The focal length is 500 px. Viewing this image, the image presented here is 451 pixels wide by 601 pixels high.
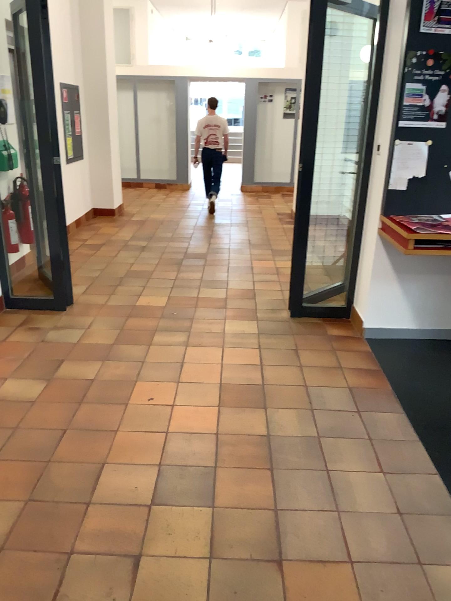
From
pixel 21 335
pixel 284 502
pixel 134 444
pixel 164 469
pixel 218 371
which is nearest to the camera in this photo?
pixel 284 502

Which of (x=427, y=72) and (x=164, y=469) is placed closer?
(x=164, y=469)

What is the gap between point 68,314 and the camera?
3.92 meters

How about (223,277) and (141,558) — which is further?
(223,277)

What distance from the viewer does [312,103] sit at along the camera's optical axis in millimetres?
3510

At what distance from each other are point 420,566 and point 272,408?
1095 millimetres

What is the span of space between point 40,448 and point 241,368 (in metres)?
1.29

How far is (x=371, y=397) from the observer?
2.87 meters

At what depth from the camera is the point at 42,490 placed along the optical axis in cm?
209

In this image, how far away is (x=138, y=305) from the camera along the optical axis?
13.6 feet

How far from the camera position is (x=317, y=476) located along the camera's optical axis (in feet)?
7.27

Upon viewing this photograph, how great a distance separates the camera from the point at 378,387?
297 centimetres

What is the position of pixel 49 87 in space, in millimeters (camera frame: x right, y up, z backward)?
(-1242, 1468, -3553)

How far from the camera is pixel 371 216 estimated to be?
11.1ft

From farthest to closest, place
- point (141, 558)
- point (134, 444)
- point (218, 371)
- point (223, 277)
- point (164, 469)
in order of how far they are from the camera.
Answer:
point (223, 277) → point (218, 371) → point (134, 444) → point (164, 469) → point (141, 558)

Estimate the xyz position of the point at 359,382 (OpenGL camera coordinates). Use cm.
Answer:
(81, -54, -302)

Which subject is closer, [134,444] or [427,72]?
[134,444]

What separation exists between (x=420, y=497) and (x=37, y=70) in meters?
3.48

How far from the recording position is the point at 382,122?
3.20 metres

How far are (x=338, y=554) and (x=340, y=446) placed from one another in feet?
2.14

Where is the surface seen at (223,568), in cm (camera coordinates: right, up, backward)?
(0, -96, -176)

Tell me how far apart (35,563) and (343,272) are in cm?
360

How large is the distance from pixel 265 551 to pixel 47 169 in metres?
3.04
